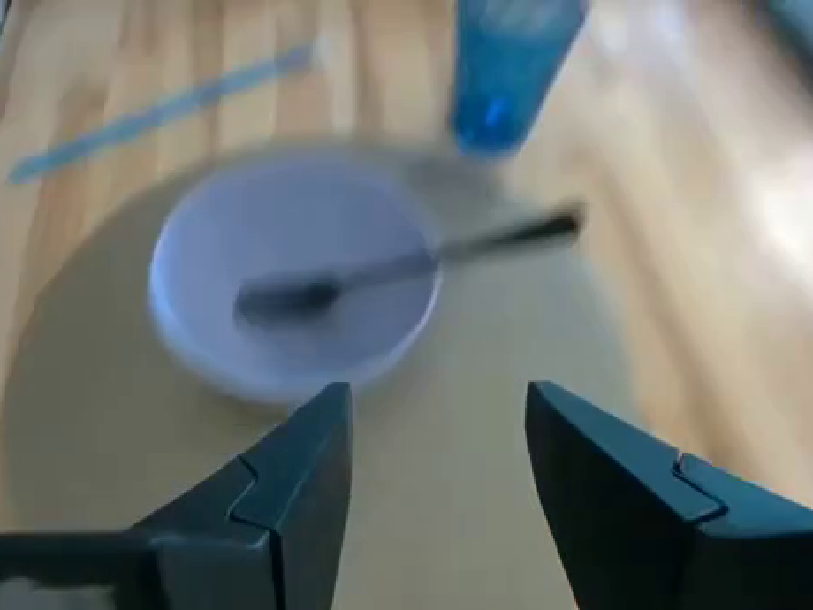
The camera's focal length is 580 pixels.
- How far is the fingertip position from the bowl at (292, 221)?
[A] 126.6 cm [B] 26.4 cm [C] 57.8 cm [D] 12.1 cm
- B
